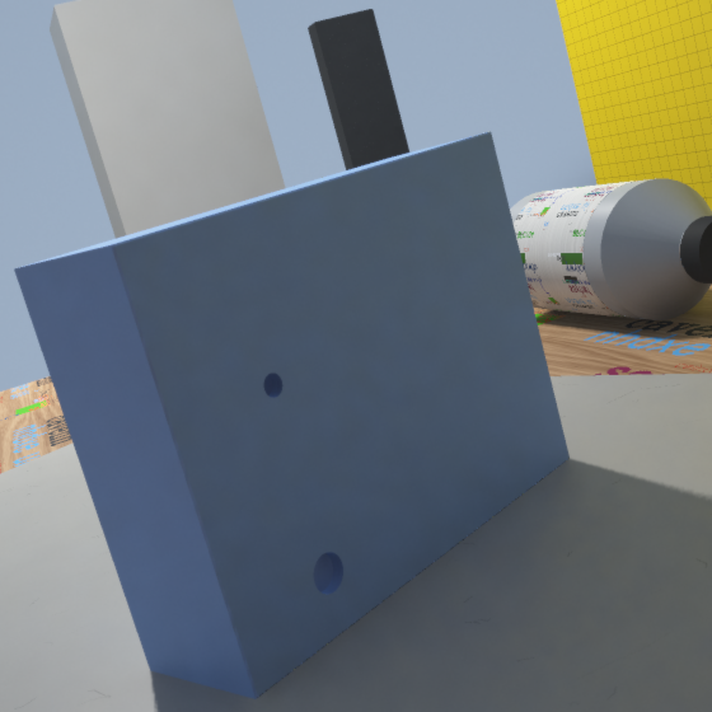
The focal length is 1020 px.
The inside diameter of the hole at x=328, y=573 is 1.1 cm.
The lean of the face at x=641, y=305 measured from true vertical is 36 deg.
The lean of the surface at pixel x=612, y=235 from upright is 23 deg.
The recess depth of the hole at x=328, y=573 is 0.4 cm.
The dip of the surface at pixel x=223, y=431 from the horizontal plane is 90 deg.
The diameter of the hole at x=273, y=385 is 0.6 cm.
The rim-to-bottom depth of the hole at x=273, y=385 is 0.4 cm.
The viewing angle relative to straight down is 79 deg.
